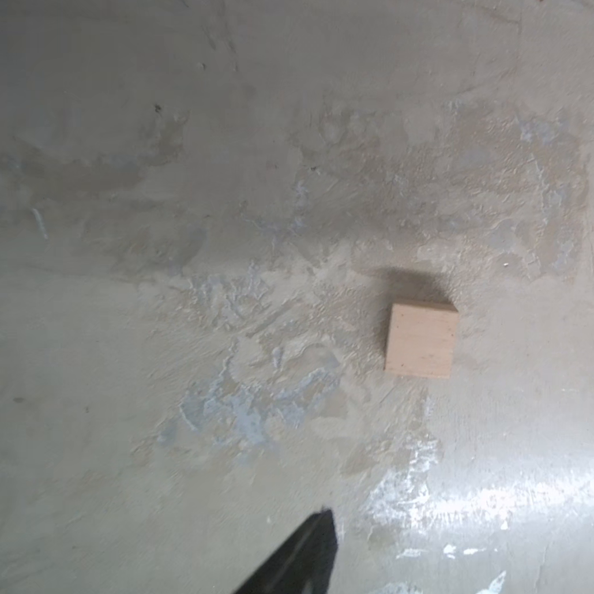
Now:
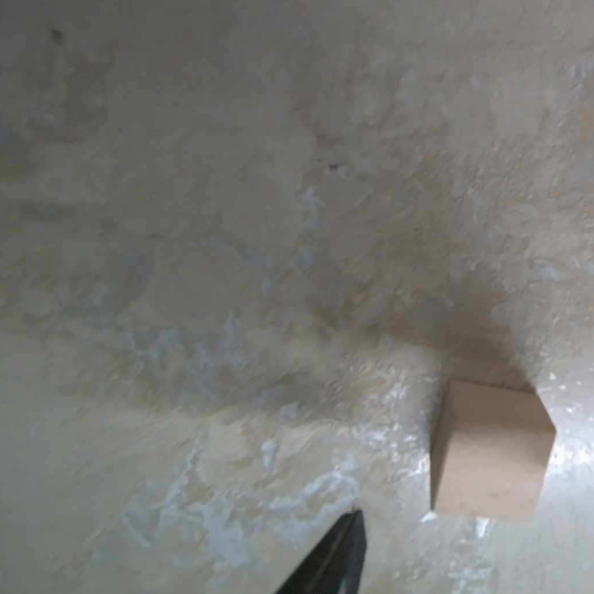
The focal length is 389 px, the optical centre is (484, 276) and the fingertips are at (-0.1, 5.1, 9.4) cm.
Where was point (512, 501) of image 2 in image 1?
[436, 362]
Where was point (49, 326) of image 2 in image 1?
[141, 276]
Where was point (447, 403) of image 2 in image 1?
[391, 311]
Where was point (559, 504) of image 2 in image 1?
[479, 387]
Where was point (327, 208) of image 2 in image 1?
[310, 193]
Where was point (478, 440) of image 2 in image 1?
[408, 319]
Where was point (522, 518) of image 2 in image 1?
[444, 375]
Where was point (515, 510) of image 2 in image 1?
[438, 369]
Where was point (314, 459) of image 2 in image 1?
[307, 360]
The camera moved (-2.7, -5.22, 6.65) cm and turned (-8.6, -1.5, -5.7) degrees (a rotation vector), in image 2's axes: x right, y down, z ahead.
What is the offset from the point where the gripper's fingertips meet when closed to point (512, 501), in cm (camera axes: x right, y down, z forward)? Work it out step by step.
In image 1: (436, 362)
Lens distortion: small
Corrected for the turn = (436, 362) rotated by (8.6, 1.5, 5.7) degrees = (442, 298)
Shift in y = 298 - 501 = -203 px
Pixels from centre = 298 - 276 = 22 px
Depth = (focal length × move down - pixels from centre × move ahead) / shift = (389 × (-5.22) - 22 × 6.65) / (-203) = (-2030.58 - 146.3) / (-203) = -2176.88 / (-203) = 10.7 cm
Right of the camera ≈ 0.8 cm
Down from the camera ≈ 5.8 cm
Offset = (right, down, depth) - fingertips = (0.8, 5.8, 10.7) - (-0.1, 5.1, 9.4) = (0.9, 0.7, 1.3) cm
Between the fingers? maybe
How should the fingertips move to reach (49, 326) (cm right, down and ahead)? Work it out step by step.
In image 1: (141, 276)
Lens distortion: small
Corrected for the turn = (141, 276) rotated by (8.6, 1.5, 5.7) degrees = (157, 184)
Shift in y = 184 - 326 = -142 px
Pixels from centre = 184 - 276 = -92 px
Depth = (focal length × move down - pixels from centre × move ahead) / shift = (389 × (-5.22) - (-92) × 6.65) / (-142) = (-2030.58 - (-611.8)) / (-142) = -1418.78 / (-142) = 10.0 cm
Right of the camera = (x - centre x) × depth / focal length = (49 - 484) × 10.0 / 389 = -11.2 cm
Down from the camera = (y - centre y) × depth / focal length = (326 - 276) × 10.0 / 389 = 1.3 cm
Offset = (right, down, depth) - fingertips = (-11.2, 1.3, 10.0) - (-0.1, 5.1, 9.4) = (-11.1, -3.8, 0.6) cm
Between the fingers? no
